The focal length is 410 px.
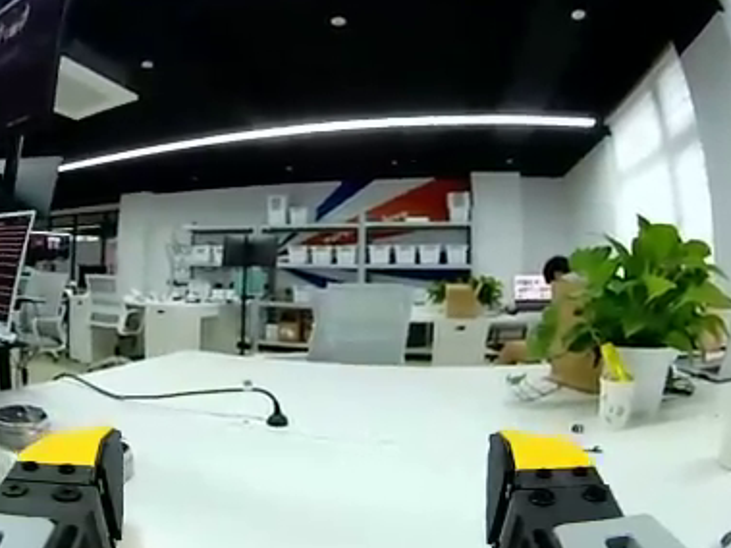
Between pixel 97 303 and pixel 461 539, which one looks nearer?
pixel 461 539

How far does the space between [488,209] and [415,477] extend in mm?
5255

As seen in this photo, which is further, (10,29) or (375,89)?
(375,89)

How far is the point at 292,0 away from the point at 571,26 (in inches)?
77.09

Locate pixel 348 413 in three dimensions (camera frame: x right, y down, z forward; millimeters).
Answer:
(-28, 264, 733)

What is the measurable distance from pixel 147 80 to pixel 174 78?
0.240m

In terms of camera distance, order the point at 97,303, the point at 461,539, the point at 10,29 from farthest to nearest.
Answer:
the point at 97,303 > the point at 10,29 > the point at 461,539

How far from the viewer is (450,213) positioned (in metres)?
5.376

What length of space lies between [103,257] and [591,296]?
5.943 metres

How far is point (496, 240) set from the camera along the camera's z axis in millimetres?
5258

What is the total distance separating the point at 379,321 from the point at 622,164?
344.1 centimetres

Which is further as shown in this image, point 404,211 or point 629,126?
point 404,211

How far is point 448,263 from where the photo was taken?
5287 mm

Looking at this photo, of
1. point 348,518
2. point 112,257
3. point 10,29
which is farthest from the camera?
point 112,257

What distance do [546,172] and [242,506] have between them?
6002mm

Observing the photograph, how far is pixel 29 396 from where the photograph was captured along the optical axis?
55.0 cm

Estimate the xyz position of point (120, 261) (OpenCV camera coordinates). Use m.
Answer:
(-3.425, -0.144, 4.949)

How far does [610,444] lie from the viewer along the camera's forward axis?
498 mm

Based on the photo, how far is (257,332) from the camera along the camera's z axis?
17.119ft

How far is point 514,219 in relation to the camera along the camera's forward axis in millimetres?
5275

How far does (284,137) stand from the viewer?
14.971ft

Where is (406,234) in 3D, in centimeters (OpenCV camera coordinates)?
(55.2, -53.0, 545.2)

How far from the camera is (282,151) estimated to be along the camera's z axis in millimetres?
4901
